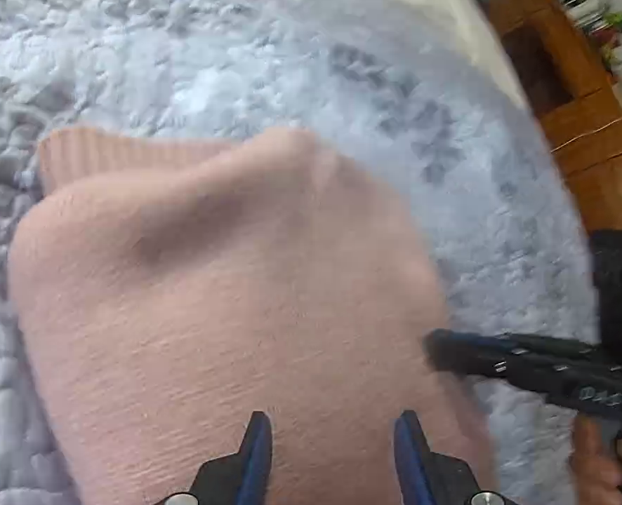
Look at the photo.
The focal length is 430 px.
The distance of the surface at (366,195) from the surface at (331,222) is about 48 mm.
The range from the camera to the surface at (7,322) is 142 mm.
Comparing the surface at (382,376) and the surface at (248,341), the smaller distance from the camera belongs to the surface at (248,341).
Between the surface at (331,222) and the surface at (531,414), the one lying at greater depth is the surface at (531,414).
